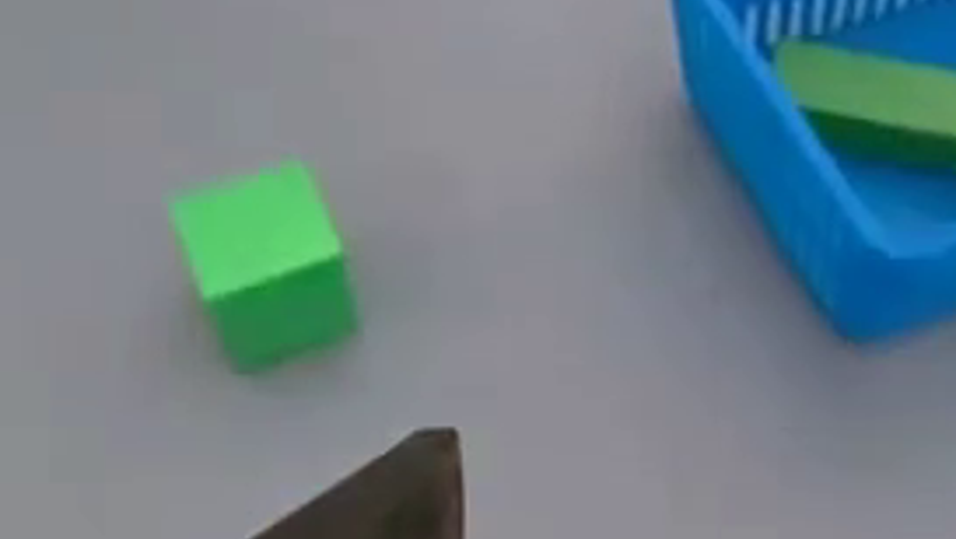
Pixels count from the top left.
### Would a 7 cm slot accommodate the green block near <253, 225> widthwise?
Yes.

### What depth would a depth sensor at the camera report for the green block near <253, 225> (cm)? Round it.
24 cm.

